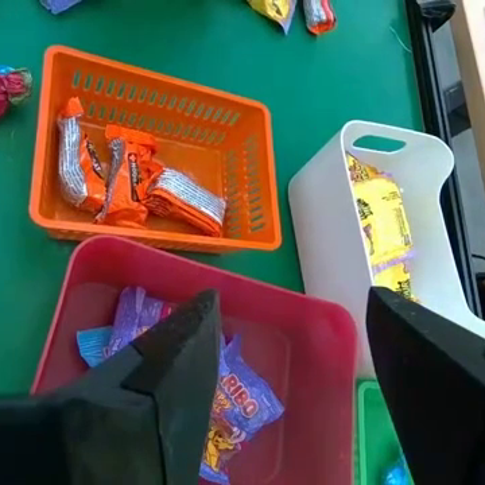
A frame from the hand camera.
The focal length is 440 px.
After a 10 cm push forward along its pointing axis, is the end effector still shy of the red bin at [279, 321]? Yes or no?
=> Yes
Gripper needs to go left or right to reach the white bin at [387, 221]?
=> right
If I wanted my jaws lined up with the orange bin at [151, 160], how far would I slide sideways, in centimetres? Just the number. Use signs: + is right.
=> -8.0
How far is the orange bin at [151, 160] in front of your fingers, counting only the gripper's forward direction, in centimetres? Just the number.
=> 21.2
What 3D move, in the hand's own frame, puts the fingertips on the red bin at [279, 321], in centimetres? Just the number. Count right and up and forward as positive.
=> 1.0, -11.2, 18.4
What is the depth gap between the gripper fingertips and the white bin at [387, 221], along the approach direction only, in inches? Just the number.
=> 9.6
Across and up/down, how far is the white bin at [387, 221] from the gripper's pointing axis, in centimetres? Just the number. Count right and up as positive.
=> 10.0, -5.4
